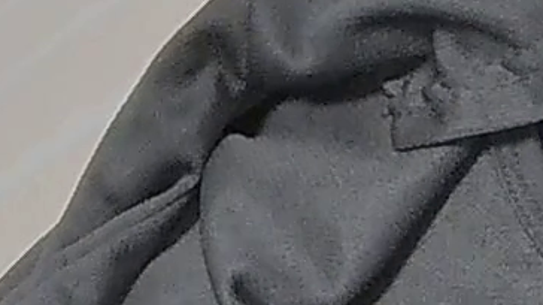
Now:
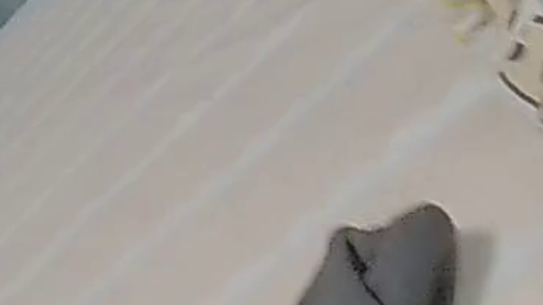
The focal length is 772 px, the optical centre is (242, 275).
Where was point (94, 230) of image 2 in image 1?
out of view
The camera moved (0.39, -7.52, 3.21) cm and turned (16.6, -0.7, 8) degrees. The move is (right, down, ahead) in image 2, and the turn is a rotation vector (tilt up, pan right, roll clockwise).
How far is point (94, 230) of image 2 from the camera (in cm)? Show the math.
Same point in image 1: out of view, so can't triangulate
Depth by eye: about 43.7 cm
